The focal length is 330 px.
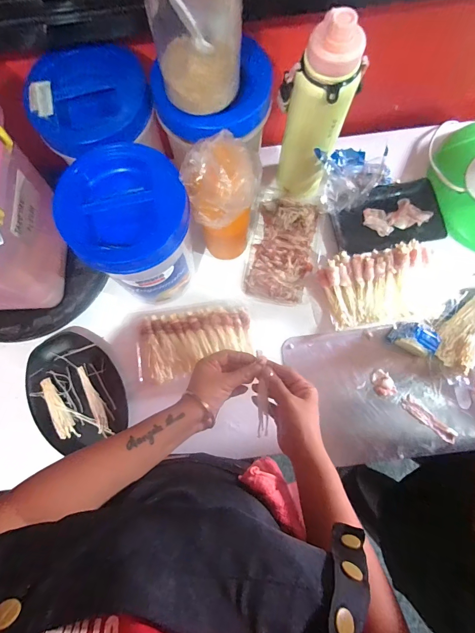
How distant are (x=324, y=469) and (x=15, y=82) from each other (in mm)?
662

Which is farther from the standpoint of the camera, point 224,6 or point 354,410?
point 354,410

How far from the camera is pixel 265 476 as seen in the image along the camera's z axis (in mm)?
377

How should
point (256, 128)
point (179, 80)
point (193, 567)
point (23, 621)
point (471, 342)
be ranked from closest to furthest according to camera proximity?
point (23, 621)
point (193, 567)
point (179, 80)
point (256, 128)
point (471, 342)

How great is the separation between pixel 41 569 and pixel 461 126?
930mm

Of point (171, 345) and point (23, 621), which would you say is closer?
point (23, 621)

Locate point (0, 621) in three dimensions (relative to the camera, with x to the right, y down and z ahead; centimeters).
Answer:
(-13.4, 17.4, 17.5)

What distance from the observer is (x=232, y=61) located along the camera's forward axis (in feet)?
1.37

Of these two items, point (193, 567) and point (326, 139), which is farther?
point (326, 139)

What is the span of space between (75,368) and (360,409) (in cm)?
51.1

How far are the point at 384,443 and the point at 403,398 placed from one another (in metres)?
0.09

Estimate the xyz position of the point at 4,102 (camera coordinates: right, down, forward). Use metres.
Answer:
(-0.334, -0.305, 0.482)

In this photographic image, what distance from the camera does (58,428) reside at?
21.50 inches

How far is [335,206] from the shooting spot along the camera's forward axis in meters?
0.64

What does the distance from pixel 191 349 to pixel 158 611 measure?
1.348 feet

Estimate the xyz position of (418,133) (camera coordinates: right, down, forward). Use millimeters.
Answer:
(369, -371, 715)

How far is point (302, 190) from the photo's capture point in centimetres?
63.7

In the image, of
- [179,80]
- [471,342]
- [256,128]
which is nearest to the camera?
[179,80]

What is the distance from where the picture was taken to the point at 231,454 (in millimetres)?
561

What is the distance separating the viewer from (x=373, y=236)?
65.8 centimetres

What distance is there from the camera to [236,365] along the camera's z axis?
458 millimetres

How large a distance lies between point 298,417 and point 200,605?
224 mm

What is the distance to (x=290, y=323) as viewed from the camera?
612 millimetres
